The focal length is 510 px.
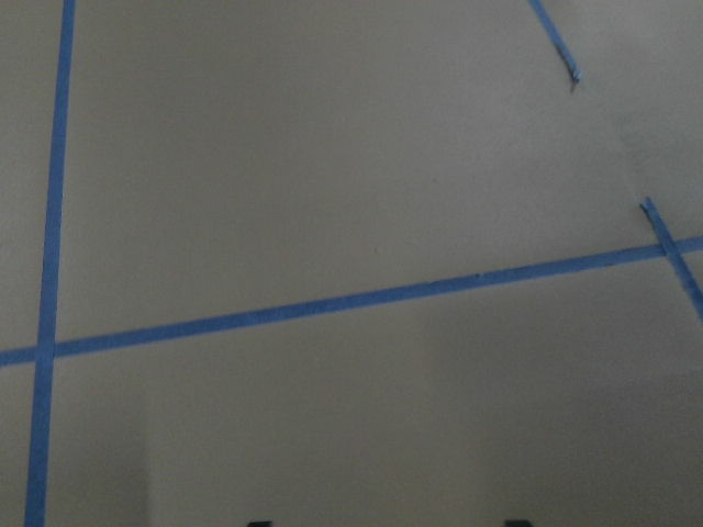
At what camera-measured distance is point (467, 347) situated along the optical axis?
0.31 m

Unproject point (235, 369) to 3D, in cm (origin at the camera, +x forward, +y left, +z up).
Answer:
(29.7, 6.8, -6.0)

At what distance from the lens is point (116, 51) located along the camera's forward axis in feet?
1.33

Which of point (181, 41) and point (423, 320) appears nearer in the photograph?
point (423, 320)

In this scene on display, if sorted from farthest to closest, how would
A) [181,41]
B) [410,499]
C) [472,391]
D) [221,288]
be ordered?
1. [181,41]
2. [221,288]
3. [472,391]
4. [410,499]

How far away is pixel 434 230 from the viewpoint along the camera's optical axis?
0.34 meters

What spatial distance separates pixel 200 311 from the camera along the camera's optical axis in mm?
312

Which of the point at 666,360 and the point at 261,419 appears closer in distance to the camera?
the point at 261,419

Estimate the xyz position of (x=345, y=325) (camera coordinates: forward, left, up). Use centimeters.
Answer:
(31.1, 0.4, -3.6)

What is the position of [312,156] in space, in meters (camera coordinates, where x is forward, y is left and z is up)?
(0.367, 0.028, 0.079)

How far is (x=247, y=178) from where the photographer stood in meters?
0.36

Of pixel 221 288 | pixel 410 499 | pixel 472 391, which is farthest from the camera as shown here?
pixel 221 288

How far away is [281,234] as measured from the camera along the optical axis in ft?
1.11

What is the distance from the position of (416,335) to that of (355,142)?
5.98 inches

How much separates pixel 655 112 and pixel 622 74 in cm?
4.4

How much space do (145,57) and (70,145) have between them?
9.6 centimetres

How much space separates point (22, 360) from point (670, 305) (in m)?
0.40

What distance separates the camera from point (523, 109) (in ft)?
1.29

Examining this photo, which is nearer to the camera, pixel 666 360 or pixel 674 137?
pixel 666 360

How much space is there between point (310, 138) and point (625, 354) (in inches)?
9.97

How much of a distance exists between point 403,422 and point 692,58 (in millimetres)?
392

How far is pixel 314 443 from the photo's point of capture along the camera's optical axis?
28.1 cm

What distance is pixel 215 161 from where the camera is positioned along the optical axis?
1.187 feet
